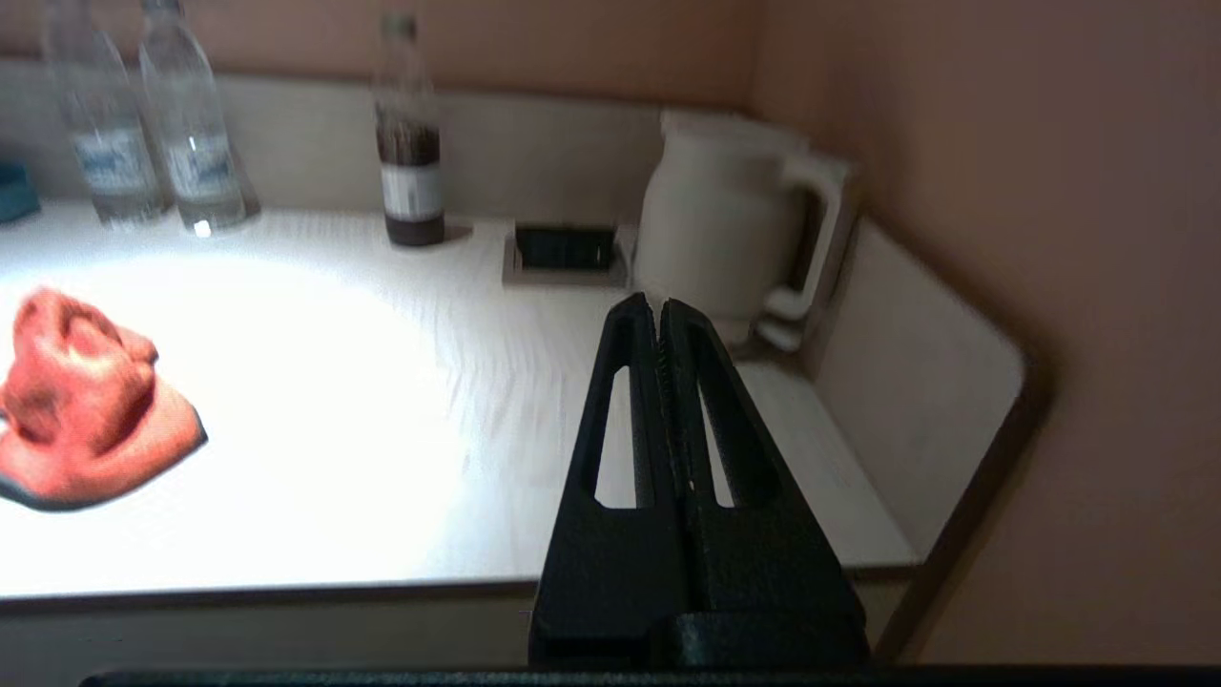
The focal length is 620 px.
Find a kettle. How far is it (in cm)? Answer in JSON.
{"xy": [718, 241], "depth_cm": 49.5}
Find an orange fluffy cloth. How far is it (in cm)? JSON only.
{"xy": [103, 427], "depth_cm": 36.8}
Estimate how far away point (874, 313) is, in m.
0.44
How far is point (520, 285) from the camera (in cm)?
63.9
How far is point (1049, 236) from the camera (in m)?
0.32
